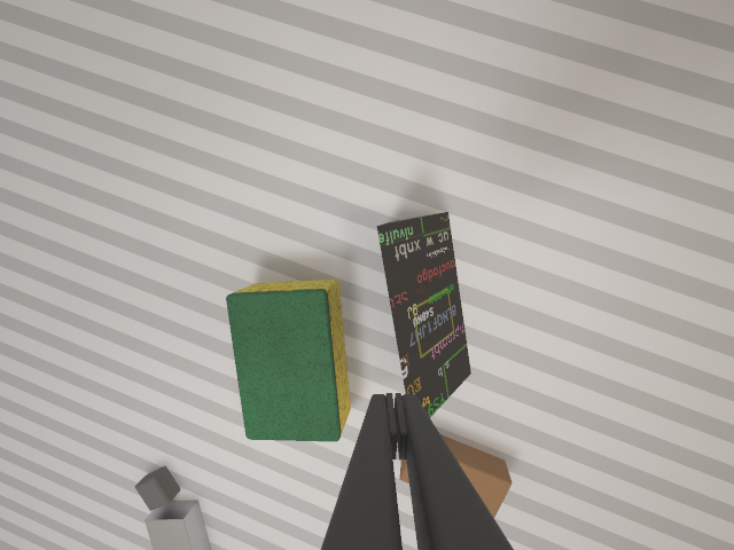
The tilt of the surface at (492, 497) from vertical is 90°.
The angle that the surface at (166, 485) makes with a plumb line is 1°.
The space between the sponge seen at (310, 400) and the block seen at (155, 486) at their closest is 4.5 inches.
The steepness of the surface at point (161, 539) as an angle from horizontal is 0°.
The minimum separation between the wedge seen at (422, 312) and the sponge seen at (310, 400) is 1.6 inches.
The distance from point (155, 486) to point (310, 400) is 6.9 inches.
